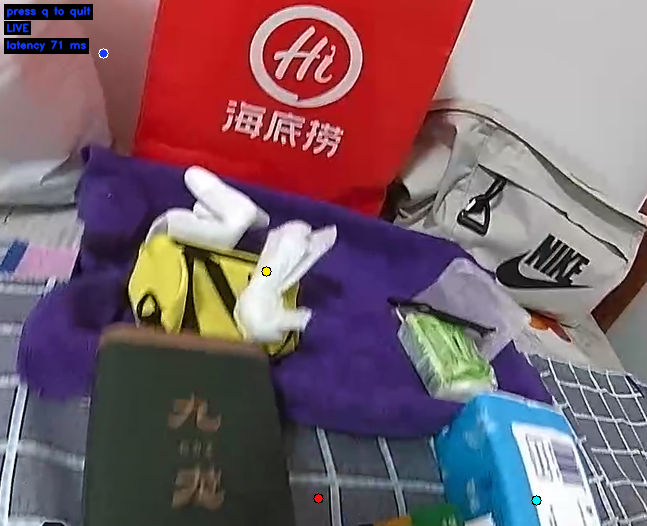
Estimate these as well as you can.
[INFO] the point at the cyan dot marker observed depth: 23 centimetres
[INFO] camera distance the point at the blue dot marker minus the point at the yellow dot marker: 13 centimetres
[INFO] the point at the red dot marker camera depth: 24 centimetres
